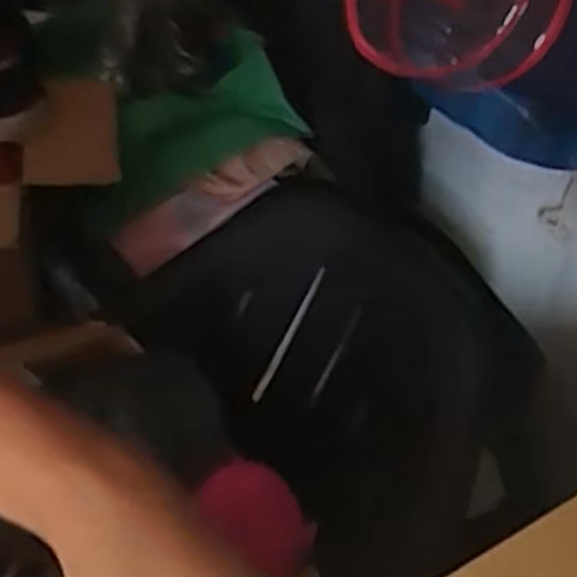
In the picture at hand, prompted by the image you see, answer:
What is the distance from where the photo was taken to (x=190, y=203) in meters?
1.165

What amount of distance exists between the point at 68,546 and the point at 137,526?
0.071ft

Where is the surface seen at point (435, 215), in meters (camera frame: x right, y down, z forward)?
(0.197, -0.098, 1.206)

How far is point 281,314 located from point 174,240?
176 millimetres

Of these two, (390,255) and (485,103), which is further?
(390,255)

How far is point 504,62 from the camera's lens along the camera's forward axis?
0.744 meters

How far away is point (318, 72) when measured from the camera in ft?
3.810

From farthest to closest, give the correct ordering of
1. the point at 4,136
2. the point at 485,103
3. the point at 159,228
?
1. the point at 159,228
2. the point at 4,136
3. the point at 485,103

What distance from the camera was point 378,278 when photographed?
108.5 centimetres

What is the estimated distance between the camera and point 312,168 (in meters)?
1.210

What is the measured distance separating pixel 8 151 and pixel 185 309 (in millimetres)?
280

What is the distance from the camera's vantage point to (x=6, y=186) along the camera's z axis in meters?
1.055

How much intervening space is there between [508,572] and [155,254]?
0.648m

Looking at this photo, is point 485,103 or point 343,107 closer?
point 485,103

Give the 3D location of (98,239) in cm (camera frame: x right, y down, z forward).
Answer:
(-24.8, -6.6, 120.0)

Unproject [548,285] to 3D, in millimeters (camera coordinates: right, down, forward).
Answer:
(317, -4, 1098)

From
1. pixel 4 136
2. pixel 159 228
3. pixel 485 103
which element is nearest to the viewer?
pixel 485 103

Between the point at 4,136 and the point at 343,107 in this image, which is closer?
the point at 4,136

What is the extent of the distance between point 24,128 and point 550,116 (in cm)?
60.2

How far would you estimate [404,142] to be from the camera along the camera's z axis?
47.32 inches

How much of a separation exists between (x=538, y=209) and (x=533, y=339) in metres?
0.195

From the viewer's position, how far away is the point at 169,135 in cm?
122.1

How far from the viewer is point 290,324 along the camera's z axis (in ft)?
3.584
